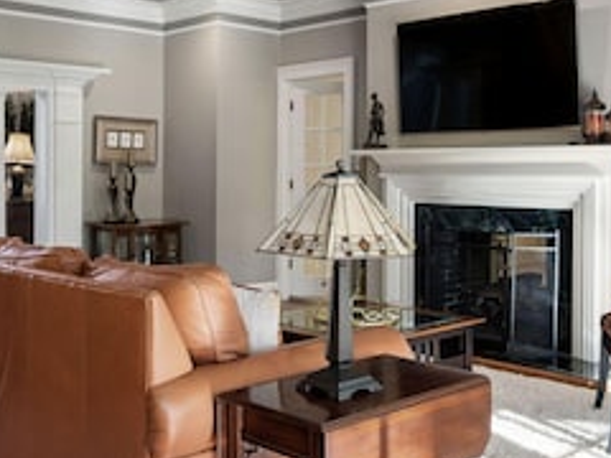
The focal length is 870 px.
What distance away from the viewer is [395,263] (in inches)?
224

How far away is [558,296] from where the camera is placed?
4808 mm

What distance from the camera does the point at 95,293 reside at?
7.39 feet

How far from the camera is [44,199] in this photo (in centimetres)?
639

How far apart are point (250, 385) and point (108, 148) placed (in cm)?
472

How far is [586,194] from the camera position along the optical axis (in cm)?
464

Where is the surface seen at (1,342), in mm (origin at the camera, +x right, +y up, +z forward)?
(-941, -347, 2720)

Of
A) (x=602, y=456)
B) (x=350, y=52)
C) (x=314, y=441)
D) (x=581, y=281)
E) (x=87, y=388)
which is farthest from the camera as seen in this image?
(x=350, y=52)

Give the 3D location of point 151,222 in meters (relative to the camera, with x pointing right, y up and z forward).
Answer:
(-1.19, 0.06, 6.73)

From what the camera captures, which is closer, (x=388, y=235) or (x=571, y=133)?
(x=388, y=235)

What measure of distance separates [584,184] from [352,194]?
2.87 metres

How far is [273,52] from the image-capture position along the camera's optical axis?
6785 mm

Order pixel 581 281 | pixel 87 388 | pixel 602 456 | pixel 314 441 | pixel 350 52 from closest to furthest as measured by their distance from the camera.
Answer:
pixel 314 441 → pixel 87 388 → pixel 602 456 → pixel 581 281 → pixel 350 52

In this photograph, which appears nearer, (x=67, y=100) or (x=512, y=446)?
(x=512, y=446)

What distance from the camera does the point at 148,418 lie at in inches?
82.4

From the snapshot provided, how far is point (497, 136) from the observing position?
5062mm

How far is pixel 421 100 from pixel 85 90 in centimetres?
266

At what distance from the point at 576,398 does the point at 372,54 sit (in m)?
2.72

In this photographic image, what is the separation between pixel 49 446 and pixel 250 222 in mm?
4288

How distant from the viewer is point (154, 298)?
213 centimetres

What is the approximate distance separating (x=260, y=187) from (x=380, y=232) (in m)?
4.70

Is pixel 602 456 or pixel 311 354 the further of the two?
pixel 602 456

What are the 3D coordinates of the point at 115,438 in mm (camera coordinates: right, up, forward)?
(-475, -524, 2214)
